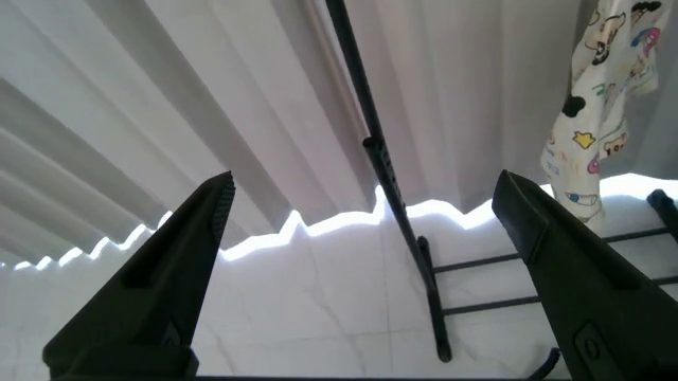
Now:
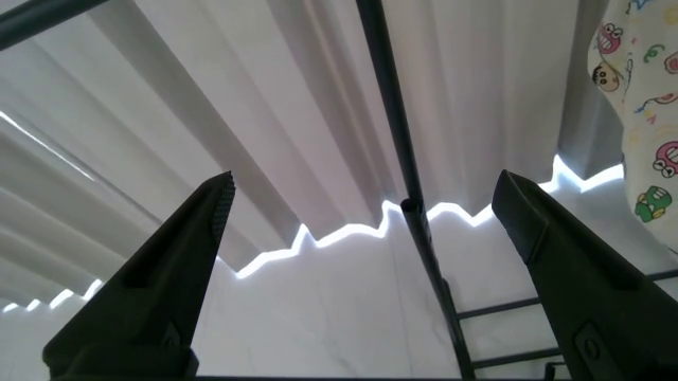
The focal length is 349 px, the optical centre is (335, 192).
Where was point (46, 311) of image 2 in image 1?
[55, 269]
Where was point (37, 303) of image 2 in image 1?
[48, 260]
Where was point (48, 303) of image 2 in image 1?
[57, 260]
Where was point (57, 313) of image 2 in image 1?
[66, 272]
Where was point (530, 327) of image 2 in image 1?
[499, 281]
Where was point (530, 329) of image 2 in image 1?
[499, 283]
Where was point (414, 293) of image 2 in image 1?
[396, 250]
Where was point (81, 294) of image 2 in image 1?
[88, 253]
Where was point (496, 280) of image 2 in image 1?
[472, 239]
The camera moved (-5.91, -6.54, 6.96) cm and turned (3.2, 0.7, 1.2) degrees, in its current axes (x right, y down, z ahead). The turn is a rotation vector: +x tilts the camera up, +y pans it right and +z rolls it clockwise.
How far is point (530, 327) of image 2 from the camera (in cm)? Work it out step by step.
In image 1: (499, 281)
Lens distortion: small
Without the rotation = (499, 281) rotated by (-3.2, -0.7, -1.2) degrees = (498, 298)
Disparity in x = 498 − 530 = -32 px
Pixels from centre = 498 − 335 = 163 px
Depth = (focal length × move right − pixels from centre × move ahead) ÷ disparity = (349 × (-5.91) − 163 × 6.96) ÷ (-32) = (-2062.59 − 1134.48) ÷ (-32) = -3197.07 ÷ (-32) = 99.9 cm
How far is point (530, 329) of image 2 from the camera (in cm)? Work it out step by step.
In image 1: (499, 283)
Lens distortion: small
Without the rotation = (499, 283) rotated by (-3.2, -0.7, -1.2) degrees = (498, 300)
Disparity in x = 498 − 530 = -32 px
Pixels from centre = 498 − 335 = 163 px
Depth = (focal length × move right − pixels from centre × move ahead) ÷ disparity = (349 × (-5.91) − 163 × 6.96) ÷ (-32) = (-2062.59 − 1134.48) ÷ (-32) = -3197.07 ÷ (-32) = 99.9 cm
